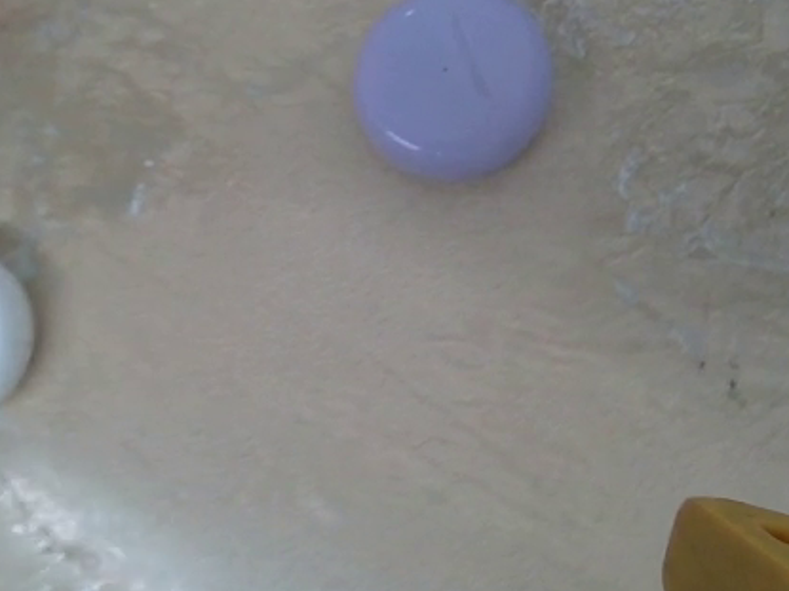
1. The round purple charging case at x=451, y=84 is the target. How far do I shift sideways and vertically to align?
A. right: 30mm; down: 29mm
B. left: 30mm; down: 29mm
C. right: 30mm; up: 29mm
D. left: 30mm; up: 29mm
C
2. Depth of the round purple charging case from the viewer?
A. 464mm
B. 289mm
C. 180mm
C
